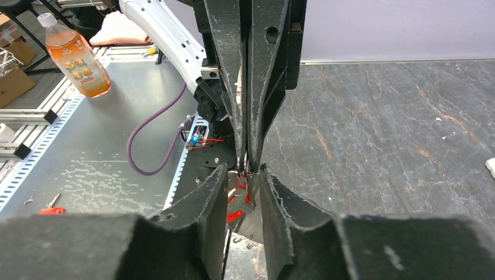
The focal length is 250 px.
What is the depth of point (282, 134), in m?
0.525
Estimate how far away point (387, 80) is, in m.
0.581
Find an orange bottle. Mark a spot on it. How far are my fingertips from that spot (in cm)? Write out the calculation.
Where the fingertips would meet: pixel (243, 169), depth ≈ 15.0 cm
Orange bottle: pixel (75, 58), depth ≈ 58.2 cm
Forward = object depth - fingertip depth = 58.2 - 15.0 = 43.2 cm
Right of the fingertips ≈ -39.7 cm
Down from the fingertips ≈ -20.8 cm
Distance = √(forward² + right² + down²) = √(43.2² + (-39.7)² + (-20.8)²) = 62.2 cm
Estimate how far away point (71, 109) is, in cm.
65.5
